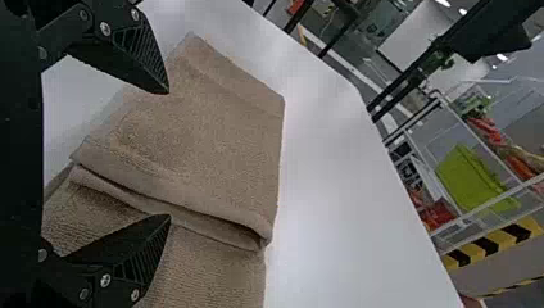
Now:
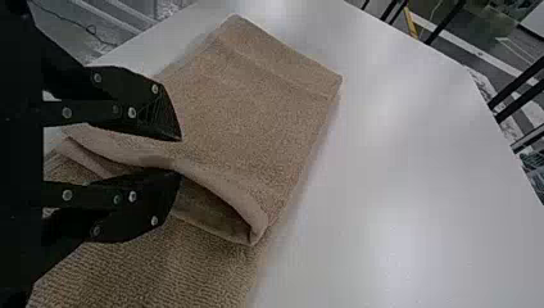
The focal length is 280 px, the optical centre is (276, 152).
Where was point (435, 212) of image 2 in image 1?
[348, 198]
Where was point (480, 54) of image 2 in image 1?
[352, 70]
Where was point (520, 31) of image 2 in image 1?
[378, 55]
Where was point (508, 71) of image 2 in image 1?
[372, 86]
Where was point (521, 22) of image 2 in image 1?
[378, 48]
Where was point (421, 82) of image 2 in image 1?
[327, 97]
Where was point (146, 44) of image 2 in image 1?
hidden
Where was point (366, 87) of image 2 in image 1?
[292, 100]
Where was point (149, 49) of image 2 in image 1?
hidden
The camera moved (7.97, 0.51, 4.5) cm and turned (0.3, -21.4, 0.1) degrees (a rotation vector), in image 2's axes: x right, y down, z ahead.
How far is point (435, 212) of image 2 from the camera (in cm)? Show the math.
Same point in image 1: (348, 198)
Lens distortion: small
With the camera's turn undone = (348, 198) rotated by (-0.3, 21.4, -0.1) degrees = (478, 208)
Parallax in x = 478 - 435 = 43 px
Pixels from centre = 478 - 276 = 202 px
Depth = (focal length × move right - pixels from centre × move ahead) / parallax = (280 × 7.97 - 202 × 4.5) / 43 = (2231.6 - 909) / 43 = 1322.6 / 43 = 30.8 cm
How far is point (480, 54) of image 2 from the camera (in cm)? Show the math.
Same point in image 1: (352, 70)
Lens distortion: small
With the camera's turn undone = (352, 70) rotated by (-0.3, 21.4, -0.1) degrees = (483, 55)
Parallax in x = 483 - 480 = 3 px, too small to triangulate
Depth ≈ 459.5 cm
